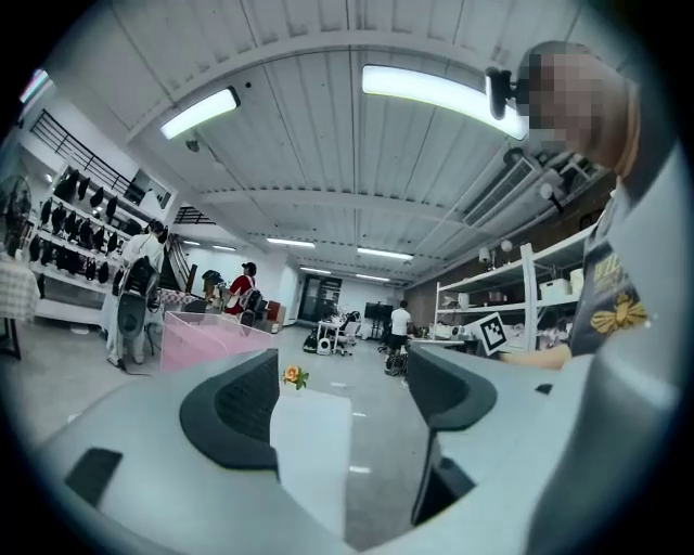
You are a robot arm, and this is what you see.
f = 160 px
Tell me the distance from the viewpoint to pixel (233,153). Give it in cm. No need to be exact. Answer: 169 centimetres.
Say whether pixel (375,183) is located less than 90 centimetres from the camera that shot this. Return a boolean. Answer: False
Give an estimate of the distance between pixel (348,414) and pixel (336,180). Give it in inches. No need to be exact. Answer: 96 inches.
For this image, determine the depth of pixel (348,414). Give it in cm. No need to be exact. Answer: 53 centimetres.
